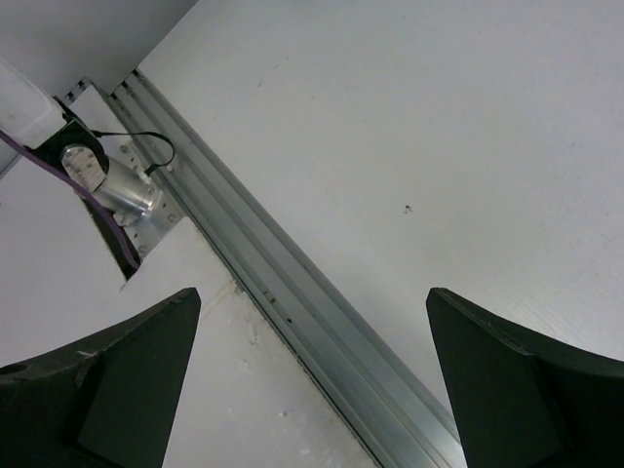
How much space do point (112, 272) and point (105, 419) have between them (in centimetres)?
52.3

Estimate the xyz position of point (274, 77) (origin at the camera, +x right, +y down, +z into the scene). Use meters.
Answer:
(-0.060, -0.227, 0.546)

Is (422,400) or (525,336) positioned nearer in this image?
(525,336)

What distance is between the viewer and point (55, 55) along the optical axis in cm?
70.1

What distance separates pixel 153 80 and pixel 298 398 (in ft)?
1.876

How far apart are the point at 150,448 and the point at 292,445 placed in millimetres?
312

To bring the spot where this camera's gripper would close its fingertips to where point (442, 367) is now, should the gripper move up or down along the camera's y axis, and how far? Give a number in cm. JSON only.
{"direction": "down", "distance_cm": 2.2}

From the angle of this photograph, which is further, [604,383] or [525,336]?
[525,336]

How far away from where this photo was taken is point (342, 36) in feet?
1.710

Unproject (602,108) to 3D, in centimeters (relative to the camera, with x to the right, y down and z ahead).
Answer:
(27.8, -12.5, 36.9)

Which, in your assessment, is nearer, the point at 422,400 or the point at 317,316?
the point at 422,400

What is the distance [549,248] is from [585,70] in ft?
0.633

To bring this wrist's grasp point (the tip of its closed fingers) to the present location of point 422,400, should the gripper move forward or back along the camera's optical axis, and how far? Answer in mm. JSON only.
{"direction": "forward", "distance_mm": 204}

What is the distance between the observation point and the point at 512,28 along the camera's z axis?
1.413ft

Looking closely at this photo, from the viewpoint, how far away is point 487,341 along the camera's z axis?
0.316 ft

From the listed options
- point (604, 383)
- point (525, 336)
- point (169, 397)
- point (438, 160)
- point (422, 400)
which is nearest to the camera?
point (604, 383)

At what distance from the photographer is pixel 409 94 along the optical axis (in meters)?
0.454

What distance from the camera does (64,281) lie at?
0.581 meters

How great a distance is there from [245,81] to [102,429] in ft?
1.827

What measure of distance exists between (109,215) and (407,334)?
447 millimetres

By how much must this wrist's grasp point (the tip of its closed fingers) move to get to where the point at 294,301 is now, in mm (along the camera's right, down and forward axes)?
(-23, 50, 285)

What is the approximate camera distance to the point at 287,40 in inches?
22.00

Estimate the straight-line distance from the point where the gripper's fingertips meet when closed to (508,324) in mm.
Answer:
71

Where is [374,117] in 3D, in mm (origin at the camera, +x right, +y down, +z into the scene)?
(70, -144, 462)

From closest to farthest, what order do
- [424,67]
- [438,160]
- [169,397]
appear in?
1. [169,397]
2. [438,160]
3. [424,67]

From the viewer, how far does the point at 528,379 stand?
7.8 cm

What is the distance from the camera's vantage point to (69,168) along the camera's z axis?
0.450 m
